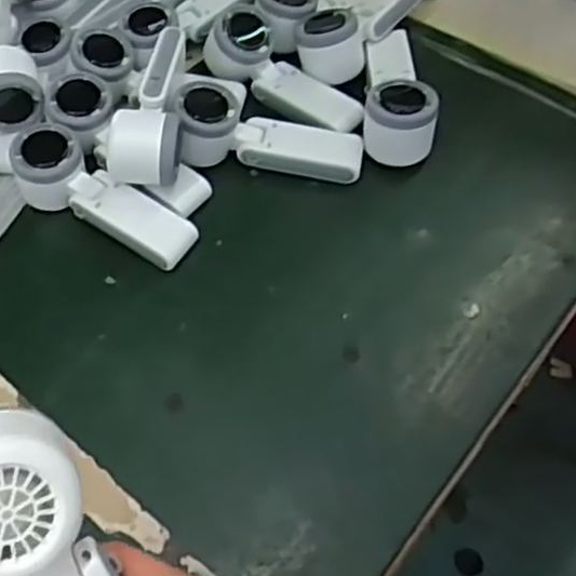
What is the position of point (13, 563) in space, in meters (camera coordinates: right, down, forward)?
(-0.104, 0.104, 0.280)

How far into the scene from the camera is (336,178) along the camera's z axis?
0.636m

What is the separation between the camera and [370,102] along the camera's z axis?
2.059 feet

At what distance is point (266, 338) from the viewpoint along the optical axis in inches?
22.14

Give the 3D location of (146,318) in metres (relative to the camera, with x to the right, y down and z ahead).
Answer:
(-0.108, 0.023, 0.566)

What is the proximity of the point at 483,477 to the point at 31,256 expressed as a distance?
90.5cm

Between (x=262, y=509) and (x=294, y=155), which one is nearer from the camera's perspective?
(x=262, y=509)

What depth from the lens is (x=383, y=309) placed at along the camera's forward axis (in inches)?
22.60

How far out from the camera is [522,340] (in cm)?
55.5

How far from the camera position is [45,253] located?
1.947 ft

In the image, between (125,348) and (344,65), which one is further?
(344,65)

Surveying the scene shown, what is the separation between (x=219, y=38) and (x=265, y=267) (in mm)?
220

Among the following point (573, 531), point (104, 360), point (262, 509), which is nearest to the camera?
point (262, 509)

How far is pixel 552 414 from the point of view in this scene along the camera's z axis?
128.1cm

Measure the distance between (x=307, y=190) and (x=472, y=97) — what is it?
6.73 inches

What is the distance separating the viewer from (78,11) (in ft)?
2.340

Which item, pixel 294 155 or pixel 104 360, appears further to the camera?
pixel 294 155

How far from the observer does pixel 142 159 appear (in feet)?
1.839

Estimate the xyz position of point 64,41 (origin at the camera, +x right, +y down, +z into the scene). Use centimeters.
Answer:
(-20.4, -22.5, 65.2)

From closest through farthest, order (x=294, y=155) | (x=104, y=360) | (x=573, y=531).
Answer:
(x=104, y=360), (x=294, y=155), (x=573, y=531)

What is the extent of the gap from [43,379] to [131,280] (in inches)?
4.11

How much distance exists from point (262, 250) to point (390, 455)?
192 millimetres

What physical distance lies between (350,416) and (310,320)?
0.083 meters
